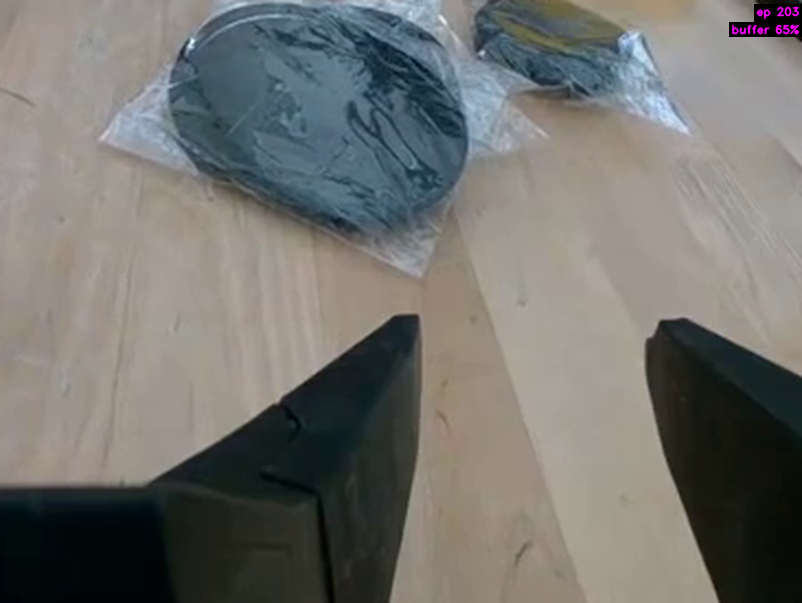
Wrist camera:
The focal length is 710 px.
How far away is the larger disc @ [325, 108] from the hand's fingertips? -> 14 centimeters
